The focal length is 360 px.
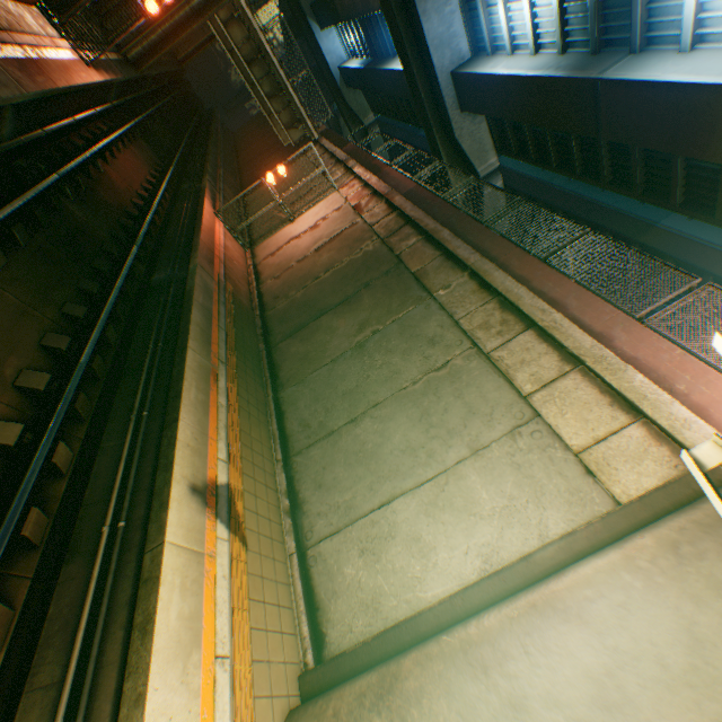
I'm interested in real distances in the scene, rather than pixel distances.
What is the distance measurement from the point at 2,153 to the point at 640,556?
515 inches

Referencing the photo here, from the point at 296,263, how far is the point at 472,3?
1639 cm

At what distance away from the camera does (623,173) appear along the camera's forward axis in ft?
51.9

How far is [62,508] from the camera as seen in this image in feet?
16.0

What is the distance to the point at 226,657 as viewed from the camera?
414 cm

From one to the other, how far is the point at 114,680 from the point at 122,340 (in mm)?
6248

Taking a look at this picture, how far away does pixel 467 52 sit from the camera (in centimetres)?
1952

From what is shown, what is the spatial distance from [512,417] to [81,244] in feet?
32.0

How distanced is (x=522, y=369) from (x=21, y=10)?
15.2 meters

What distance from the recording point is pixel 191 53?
3581 cm

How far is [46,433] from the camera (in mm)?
4695

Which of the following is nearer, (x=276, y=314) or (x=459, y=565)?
(x=459, y=565)

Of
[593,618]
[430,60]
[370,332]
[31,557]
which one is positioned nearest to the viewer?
[593,618]

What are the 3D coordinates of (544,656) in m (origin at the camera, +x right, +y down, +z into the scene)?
(1.80, 2.90, 3.54)

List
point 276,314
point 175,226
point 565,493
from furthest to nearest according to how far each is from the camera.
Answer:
1. point 175,226
2. point 276,314
3. point 565,493

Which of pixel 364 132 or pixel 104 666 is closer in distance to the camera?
pixel 104 666

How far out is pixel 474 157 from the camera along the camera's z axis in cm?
2309

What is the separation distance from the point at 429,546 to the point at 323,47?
4837cm

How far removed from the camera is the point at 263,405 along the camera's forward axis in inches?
345

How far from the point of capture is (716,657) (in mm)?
3047

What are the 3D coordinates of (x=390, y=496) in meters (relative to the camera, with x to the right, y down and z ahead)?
(0.51, 2.33, 6.20)

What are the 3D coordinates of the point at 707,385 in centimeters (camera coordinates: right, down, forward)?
(491, 34, 511)

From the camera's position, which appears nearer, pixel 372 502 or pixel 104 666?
pixel 104 666
